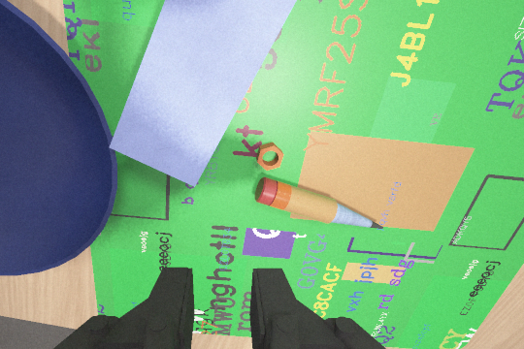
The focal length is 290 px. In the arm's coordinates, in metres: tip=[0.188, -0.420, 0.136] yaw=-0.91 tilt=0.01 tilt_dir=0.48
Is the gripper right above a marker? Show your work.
Marker: pixel (308, 204)
Spot straight below the gripper: (223, 164)
Offset right in the picture ≈ 0.058 m
Offset up in the picture ≈ -0.023 m
Picture right, in the arm's axes = (cos(yaw), sin(yaw)) = (cos(-0.91), sin(-0.91)) = (0.614, -0.790)
Picture up, in the arm's axes = (-sin(yaw), cos(yaw)) = (0.790, 0.614)
Move = offset right × picture right + offset up × picture up = 0.058 × (0.614, -0.790) + (-0.023) × (0.790, 0.614) = (0.017, -0.060) m
Goal = tip + move = (0.188, -0.420) + (0.017, -0.060) = (0.205, -0.480) m
Length of the move = √(0.017² + (-0.060)²) = 0.062 m
Lined up (within 0.02 m)? 0.062 ≥ 0.02, so no
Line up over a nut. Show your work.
Nut: pixel (273, 162)
Spot straight below the gripper: (223, 164)
Offset right in the picture ≈ 0.034 m
Offset up in the picture ≈ 0.003 m
Picture right, in the arm's axes = (cos(yaw), sin(yaw)) = (cos(-0.91), sin(-0.91)) = (0.614, -0.790)
Picture up, in the arm's axes = (-sin(yaw), cos(yaw)) = (0.790, 0.614)
Move = offset right × picture right + offset up × picture up = 0.034 × (0.614, -0.790) + 0.003 × (0.790, 0.614) = (0.023, -0.025) m
Goal = tip + move = (0.188, -0.420) + (0.023, -0.025) = (0.211, -0.445) m
Length of the move = √(0.023² + (-0.025)²) = 0.034 m
Lined up to begin with (within 0.02 m)? 0.034 ≥ 0.02, so no
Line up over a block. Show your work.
Block: pixel (195, 80)
Spot straight below the gripper: (223, 164)
Offset right in the picture ≈ -0.014 m
Offset up in the picture ≈ 0.062 m
Picture right, in the arm's axes = (cos(yaw), sin(yaw)) = (cos(-0.91), sin(-0.91)) = (0.614, -0.790)
Picture up, in the arm's axes = (-sin(yaw), cos(yaw)) = (0.790, 0.614)
Move = offset right × picture right + offset up × picture up = -0.014 × (0.614, -0.790) + 0.062 × (0.790, 0.614) = (0.040, 0.049) m
Goal = tip + move = (0.188, -0.420) + (0.040, 0.049) = (0.228, -0.371) m
Length of the move = √(0.040² + 0.049²) = 0.063 m
Lined up to begin with (within 0.02 m)? 0.063 ≥ 0.02, so no
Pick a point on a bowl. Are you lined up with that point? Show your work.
Bowl: pixel (4, 142)
Spot straight below the gripper: (223, 164)
Offset right in the picture ≈ -0.148 m
Offset up in the picture ≈ 0.015 m
Picture right, in the arm's axes = (cos(yaw), sin(yaw)) = (cos(-0.91), sin(-0.91)) = (0.614, -0.790)
Picture up, in the arm's axes = (-sin(yaw), cos(yaw)) = (0.790, 0.614)
Move = offset right × picture right + offset up × picture up = -0.148 × (0.614, -0.790) + 0.015 × (0.790, 0.614) = (-0.079, 0.126) m
Goal = tip + move = (0.188, -0.420) + (-0.079, 0.126) = (0.109, -0.294) m
Length of the move = √((-0.079)² + 0.126²) = 0.149 m
Lined up (within 0.02 m)? 0.149 ≥ 0.02, so no
